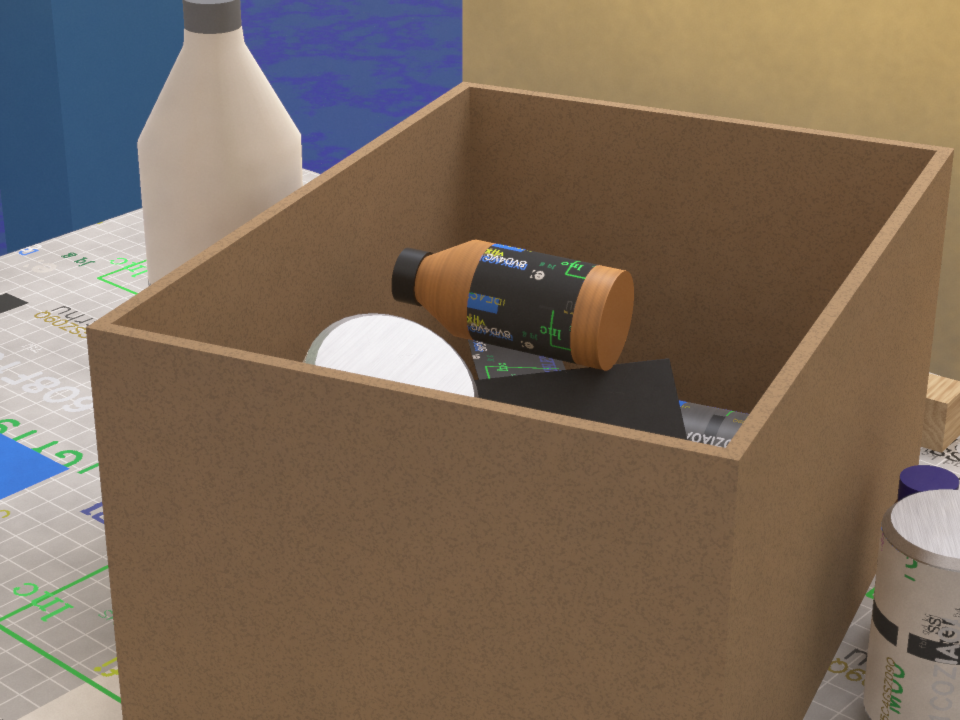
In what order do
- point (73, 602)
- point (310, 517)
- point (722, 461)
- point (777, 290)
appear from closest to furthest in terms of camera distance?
1. point (722, 461)
2. point (310, 517)
3. point (73, 602)
4. point (777, 290)

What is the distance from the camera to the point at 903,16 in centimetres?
153.3

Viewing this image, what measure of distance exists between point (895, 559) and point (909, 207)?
19.2 cm

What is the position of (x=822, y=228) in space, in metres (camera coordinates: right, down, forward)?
(0.198, -0.076, 1.114)

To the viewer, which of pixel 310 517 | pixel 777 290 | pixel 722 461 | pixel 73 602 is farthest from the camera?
pixel 777 290

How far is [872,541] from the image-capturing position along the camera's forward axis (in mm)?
1054

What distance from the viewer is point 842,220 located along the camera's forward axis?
3.631ft

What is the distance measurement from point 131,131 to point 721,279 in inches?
72.86

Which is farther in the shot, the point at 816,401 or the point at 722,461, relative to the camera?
the point at 816,401

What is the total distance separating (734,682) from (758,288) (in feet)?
1.280

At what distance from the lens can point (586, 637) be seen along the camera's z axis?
80.5 centimetres

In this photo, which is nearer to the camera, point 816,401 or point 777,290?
point 816,401

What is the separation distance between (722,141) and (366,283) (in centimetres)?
22.3

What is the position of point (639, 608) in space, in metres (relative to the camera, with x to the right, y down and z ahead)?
(0.065, 0.102, 0.788)

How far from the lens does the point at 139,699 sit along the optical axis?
0.932 metres

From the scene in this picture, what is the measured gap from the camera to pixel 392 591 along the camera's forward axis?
2.753 feet

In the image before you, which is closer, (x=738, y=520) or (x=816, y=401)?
(x=738, y=520)

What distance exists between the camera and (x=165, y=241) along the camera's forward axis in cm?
103.3

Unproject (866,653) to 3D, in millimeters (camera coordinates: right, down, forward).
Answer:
(203, 154, 1012)

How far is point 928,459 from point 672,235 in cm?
22.0

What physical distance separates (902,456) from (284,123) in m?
0.395

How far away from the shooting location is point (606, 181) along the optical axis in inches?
45.65

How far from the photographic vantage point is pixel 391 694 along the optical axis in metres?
0.863
